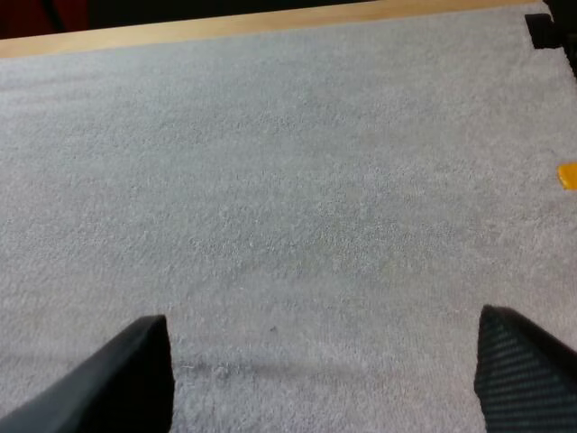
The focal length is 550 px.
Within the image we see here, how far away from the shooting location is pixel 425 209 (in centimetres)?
44.9

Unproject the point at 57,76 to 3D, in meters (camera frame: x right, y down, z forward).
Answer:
(-0.316, -0.198, 0.736)

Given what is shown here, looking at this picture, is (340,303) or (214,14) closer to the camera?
(340,303)

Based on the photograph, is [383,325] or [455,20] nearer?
[383,325]

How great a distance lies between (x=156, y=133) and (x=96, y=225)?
13.8 cm

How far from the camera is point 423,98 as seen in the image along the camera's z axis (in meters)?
0.56

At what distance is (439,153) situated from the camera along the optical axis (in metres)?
0.49

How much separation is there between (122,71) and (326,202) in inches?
15.29

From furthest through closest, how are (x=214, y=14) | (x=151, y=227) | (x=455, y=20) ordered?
(x=214, y=14), (x=455, y=20), (x=151, y=227)

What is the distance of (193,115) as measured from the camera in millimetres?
612

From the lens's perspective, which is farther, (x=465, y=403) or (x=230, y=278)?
(x=230, y=278)

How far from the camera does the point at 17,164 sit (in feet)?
1.99

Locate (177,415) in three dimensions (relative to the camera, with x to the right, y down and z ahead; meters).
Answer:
(-0.077, 0.124, 0.360)

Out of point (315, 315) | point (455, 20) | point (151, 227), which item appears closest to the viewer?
point (315, 315)

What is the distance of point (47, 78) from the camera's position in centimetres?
73.7

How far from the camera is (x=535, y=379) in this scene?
0.293 feet

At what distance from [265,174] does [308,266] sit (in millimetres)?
125

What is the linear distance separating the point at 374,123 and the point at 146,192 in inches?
9.16

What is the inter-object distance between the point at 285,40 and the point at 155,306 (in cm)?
40.5

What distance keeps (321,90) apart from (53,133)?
312 millimetres

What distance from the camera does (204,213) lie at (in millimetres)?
495

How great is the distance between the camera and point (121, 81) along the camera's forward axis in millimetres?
694

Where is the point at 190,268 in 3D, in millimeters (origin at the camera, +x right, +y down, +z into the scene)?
(-86, 36, 451)
